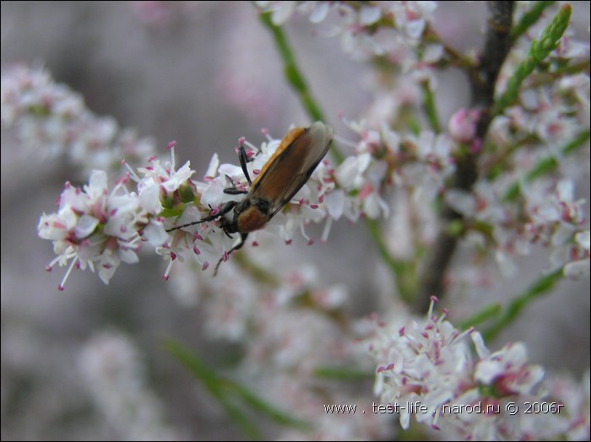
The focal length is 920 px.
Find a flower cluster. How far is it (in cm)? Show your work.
Pixel: (467, 385)
Edge pixels: (365, 344), (588, 428)
Size in pixels = sqrt((588 - 365)**2 + (428 - 344)**2) = 238 px
Physical size ~ 1.7 cm
Distance from the camera = focal length * physical size / size in pixels = 920 * 1.7 / 238 = 6.6 cm
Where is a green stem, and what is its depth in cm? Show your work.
Pixel: (317, 115)
Edge pixels: (263, 13), (410, 299)
Size in pixels = sqrt((410 - 263)**2 + (299 - 13)**2) = 322 px
Physical size ~ 3.1 cm
Distance from the camera = focal length * physical size / size in pixels = 920 * 3.1 / 322 = 8.9 cm
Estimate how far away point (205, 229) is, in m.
0.065
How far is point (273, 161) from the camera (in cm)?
6.7
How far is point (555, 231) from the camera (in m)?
0.076
